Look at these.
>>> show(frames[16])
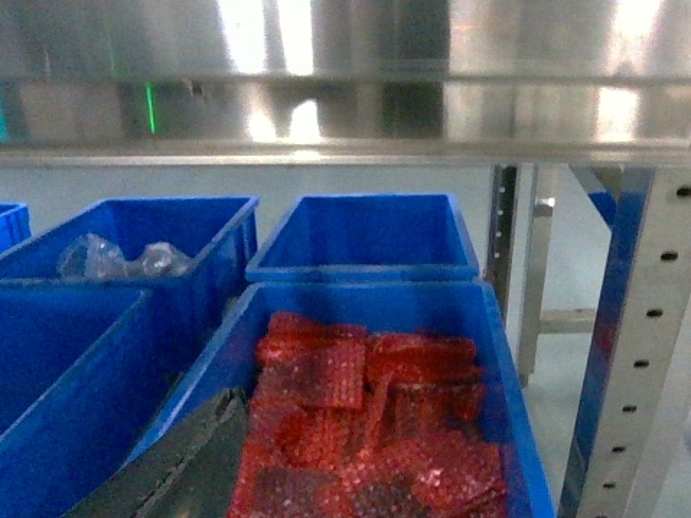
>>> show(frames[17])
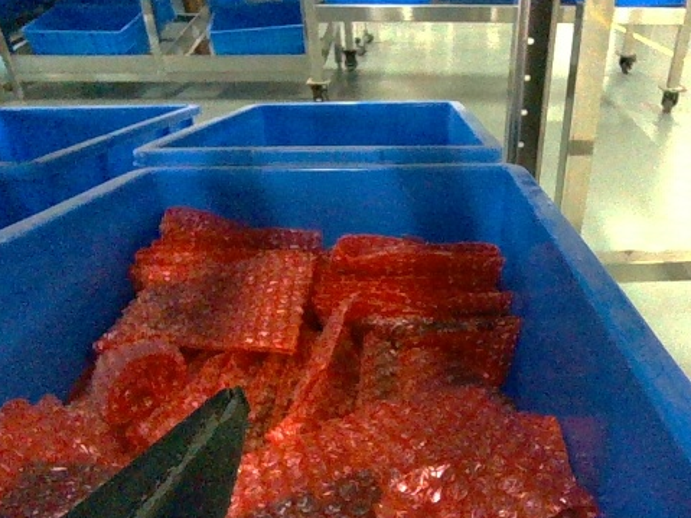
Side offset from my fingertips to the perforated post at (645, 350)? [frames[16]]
6.3 inches to the right
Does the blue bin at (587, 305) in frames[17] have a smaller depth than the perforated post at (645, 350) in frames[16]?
yes
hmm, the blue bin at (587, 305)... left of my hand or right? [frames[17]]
right
